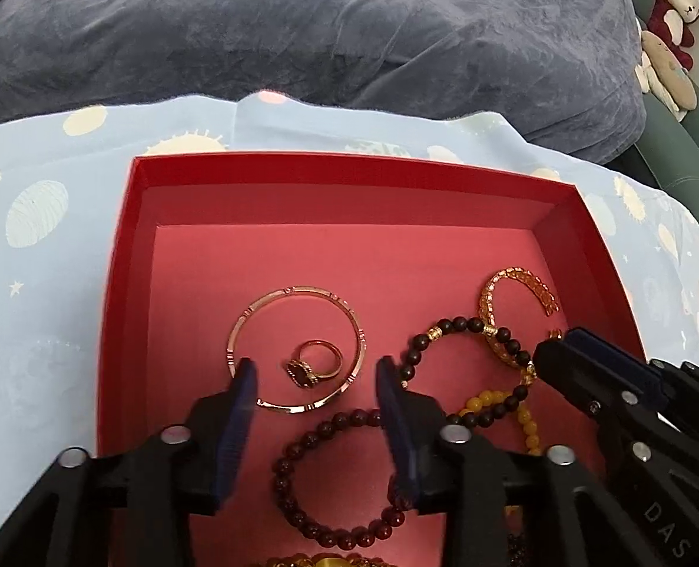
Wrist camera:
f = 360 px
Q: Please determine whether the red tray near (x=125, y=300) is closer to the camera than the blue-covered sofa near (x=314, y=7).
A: yes
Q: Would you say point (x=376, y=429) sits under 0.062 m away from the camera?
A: no
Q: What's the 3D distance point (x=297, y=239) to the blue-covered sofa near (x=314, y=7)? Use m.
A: 0.533 m
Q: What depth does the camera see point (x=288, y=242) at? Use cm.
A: 17.5 cm
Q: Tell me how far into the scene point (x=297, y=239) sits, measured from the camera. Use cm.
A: 17.7 cm
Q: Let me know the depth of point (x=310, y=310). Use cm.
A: 16.3 cm
